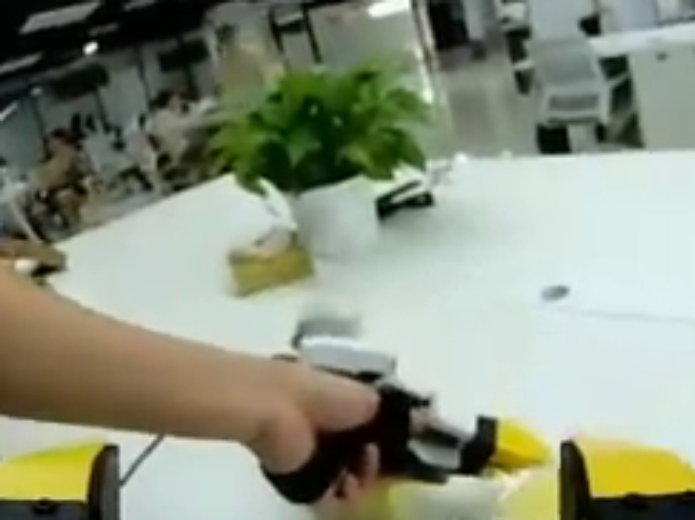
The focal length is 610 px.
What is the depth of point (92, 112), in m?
5.571
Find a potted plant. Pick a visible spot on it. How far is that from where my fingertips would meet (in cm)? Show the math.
Where the fingertips would meet: at (387, 431), depth ≈ 12.8 cm
Potted plant: at (327, 135), depth ≈ 95.1 cm
Forward = object depth - fingertip depth = 95.1 - 12.8 = 82.3 cm
Right of the fingertips ≈ -2.7 cm
Down from the fingertips ≈ -13.3 cm
Total distance = √(forward² + right² + down²) = √(82.3² + (-2.7)² + (-13.3)²) = 83.4 cm
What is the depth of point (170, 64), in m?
5.740
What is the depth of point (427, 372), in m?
0.593
